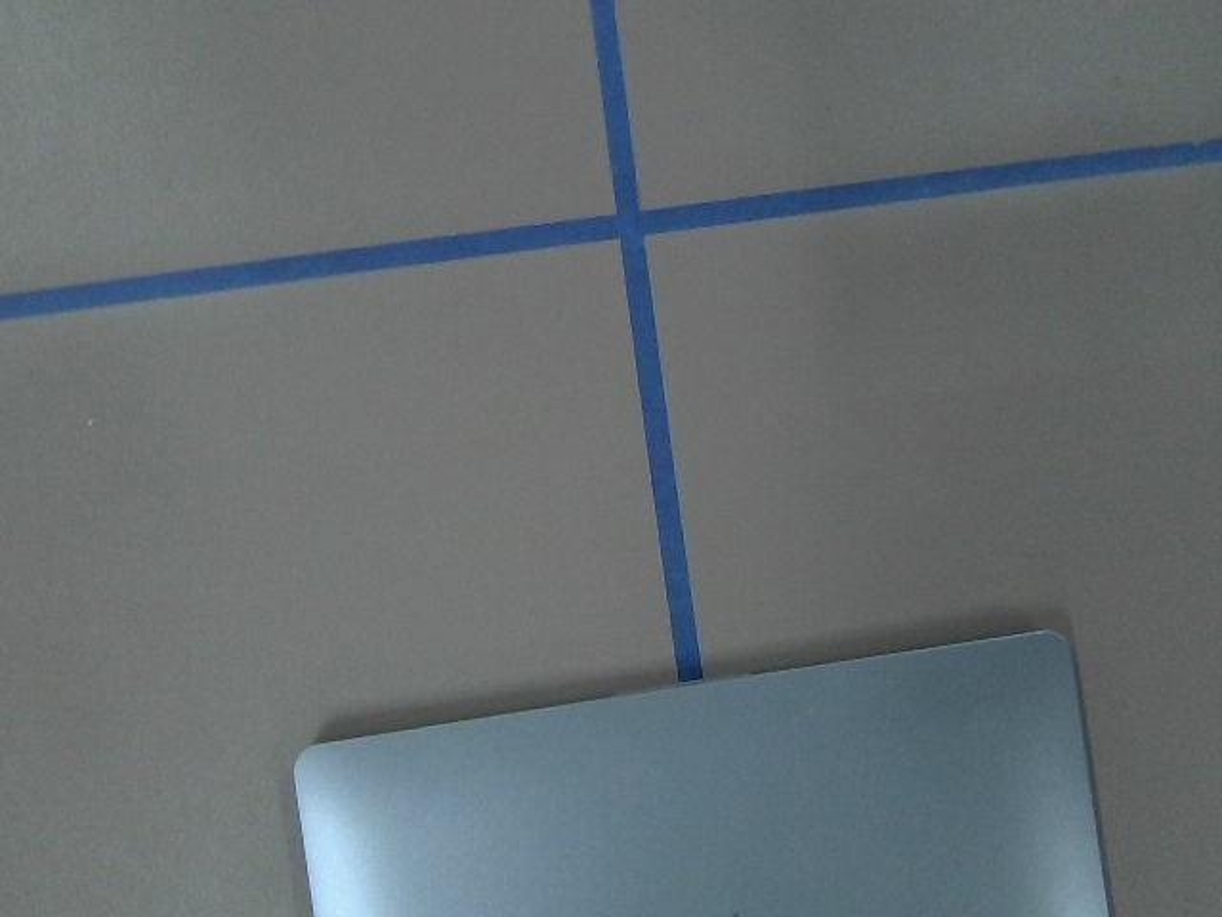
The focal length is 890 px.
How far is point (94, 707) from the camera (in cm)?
34.4
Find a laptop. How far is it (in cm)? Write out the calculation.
Position in the image: (902, 784)
Endpoints: (311, 879), (1088, 771)
Size in pixels = √((1088 - 311)² + (879 - 771)²) = 784 px
Actual size ≈ 30.3 cm
Distance from the camera = focal length × actual size / size in pixels = 890 × 30.3 / 784 = 34.4 cm
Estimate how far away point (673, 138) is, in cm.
35.7
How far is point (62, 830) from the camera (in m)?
0.342
